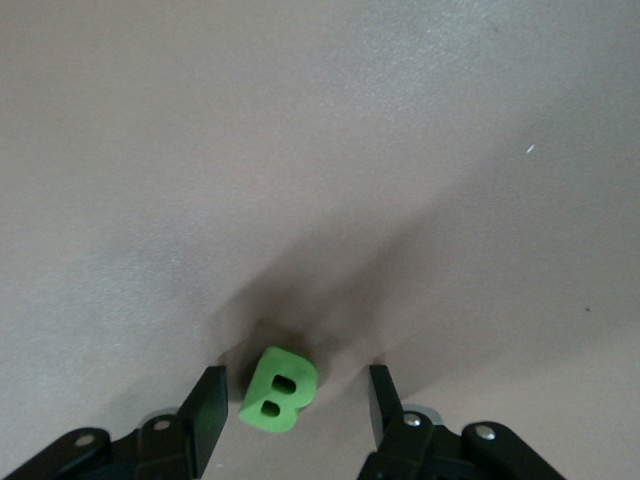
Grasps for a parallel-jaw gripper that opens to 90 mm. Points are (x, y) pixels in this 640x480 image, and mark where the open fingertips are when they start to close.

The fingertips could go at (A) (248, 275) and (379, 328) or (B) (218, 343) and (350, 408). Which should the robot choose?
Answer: B

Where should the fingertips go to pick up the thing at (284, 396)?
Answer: [[227, 362], [333, 410]]

